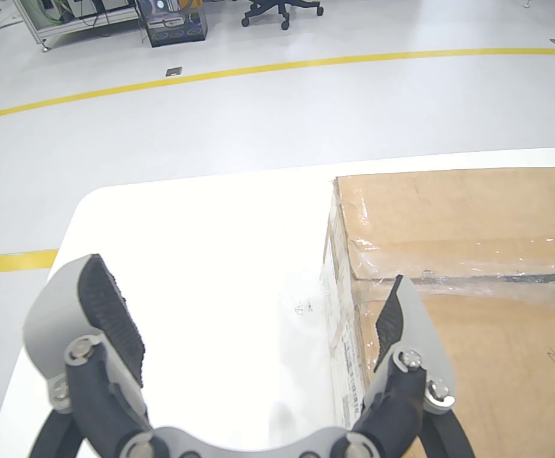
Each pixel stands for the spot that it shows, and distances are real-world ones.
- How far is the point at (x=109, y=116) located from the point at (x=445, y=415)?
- 2.24 metres.
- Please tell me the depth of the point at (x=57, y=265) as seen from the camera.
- 0.44 metres.
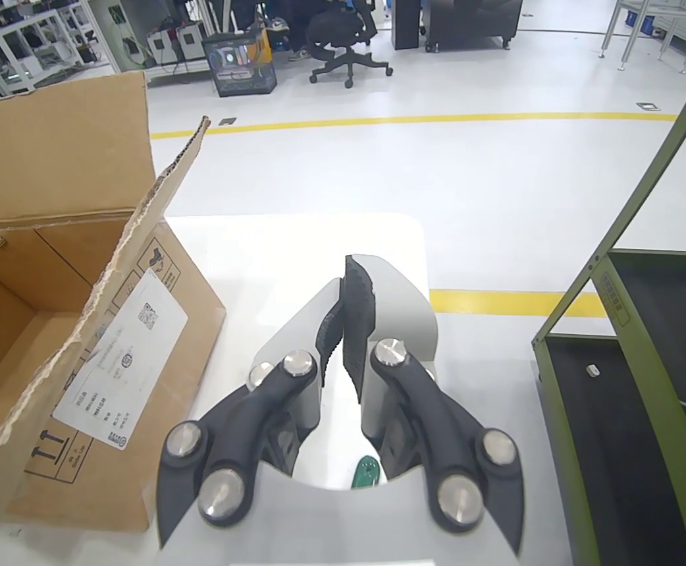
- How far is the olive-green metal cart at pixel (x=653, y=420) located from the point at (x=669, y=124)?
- 2.27 metres.
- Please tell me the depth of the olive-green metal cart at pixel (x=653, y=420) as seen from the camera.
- 0.43 metres.
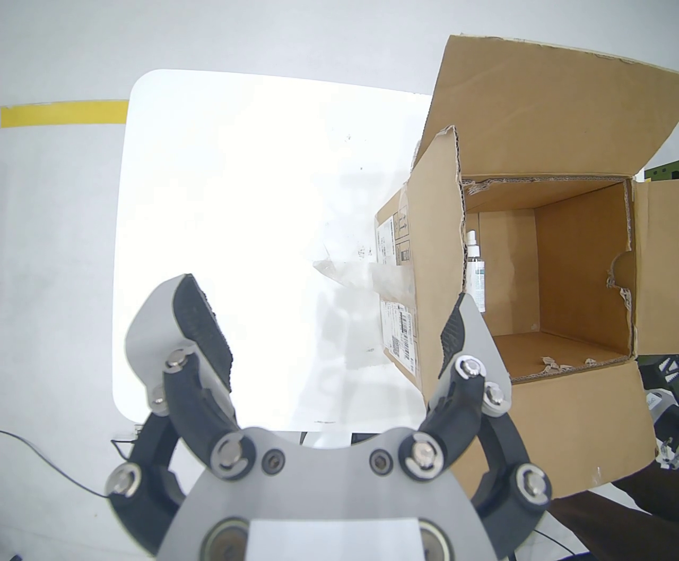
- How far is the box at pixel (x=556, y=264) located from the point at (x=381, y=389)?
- 0.36 metres.
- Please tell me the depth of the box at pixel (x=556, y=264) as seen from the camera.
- 0.41 metres.
